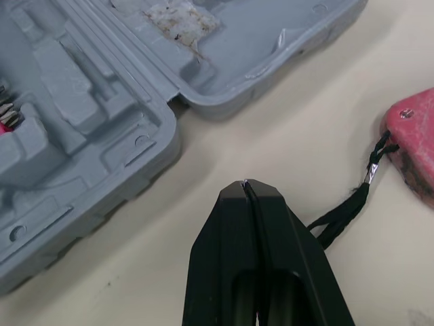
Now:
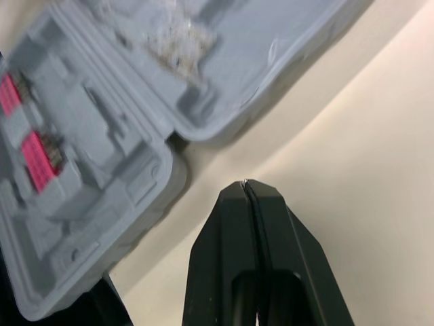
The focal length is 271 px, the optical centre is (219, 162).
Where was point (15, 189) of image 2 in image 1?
out of view
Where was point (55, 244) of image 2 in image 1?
out of view
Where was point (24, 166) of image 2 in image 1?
out of view
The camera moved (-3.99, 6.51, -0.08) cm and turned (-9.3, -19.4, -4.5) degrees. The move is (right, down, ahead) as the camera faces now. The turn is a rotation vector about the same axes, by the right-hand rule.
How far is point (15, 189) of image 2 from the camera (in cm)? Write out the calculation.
Match in image 1: out of view, so can't triangulate
Estimated depth ≈ 17.4 cm
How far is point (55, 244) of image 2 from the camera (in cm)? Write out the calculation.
Match in image 1: out of view, so can't triangulate
Estimated depth ≈ 14.5 cm
